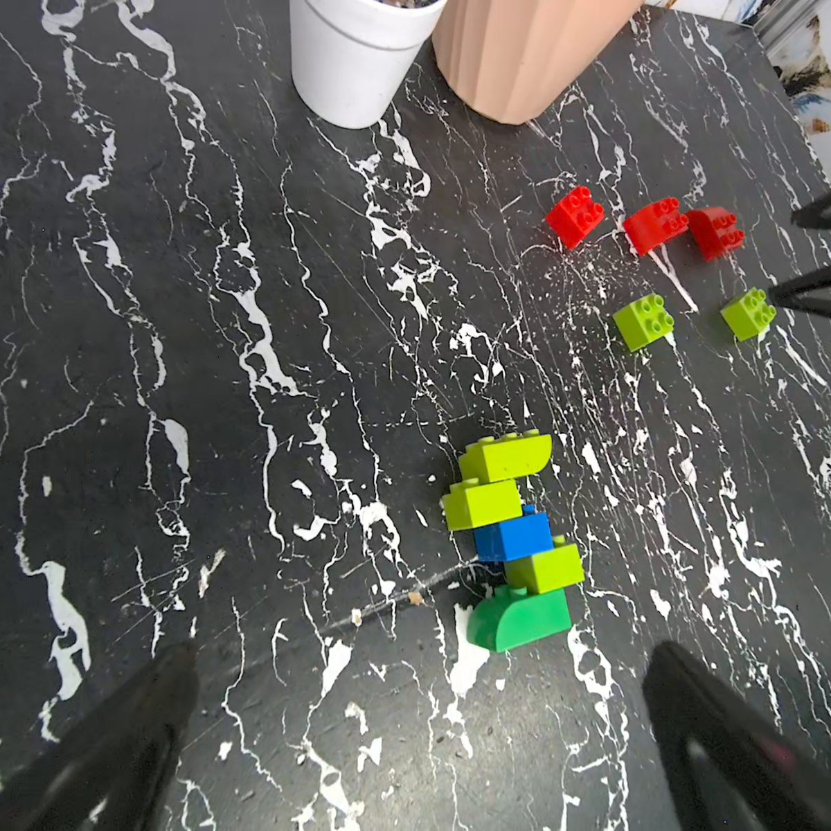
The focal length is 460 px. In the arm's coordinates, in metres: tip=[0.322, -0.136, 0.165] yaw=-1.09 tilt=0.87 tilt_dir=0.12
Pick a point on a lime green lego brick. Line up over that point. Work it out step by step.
Lime green lego brick: pixel (507, 457)
Where the gripper would land: (307, 617)
Gap right in the picture ~ 0.097 m
Gap up in the picture ~ 0.075 m
Picture right, in the arm's axes = (cos(yaw), sin(yaw)) = (cos(-1.09), sin(-1.09)) = (0.462, -0.887)
Picture up, in the arm's axes = (-sin(yaw), cos(yaw)) = (0.887, 0.462)
Move = gap right * picture right + gap up * picture up = 0.097 * (0.462, -0.887) + 0.075 * (0.887, 0.462) = (0.111, -0.051) m
Target = tip + move = (0.322, -0.136) + (0.111, -0.051) = (0.433, -0.187) m
Distance to move = sqrt(0.111**2 + (-0.051)**2) = 0.122 m
Lined up before moving (within 0.02 m)? 0.122 >= 0.02, so no
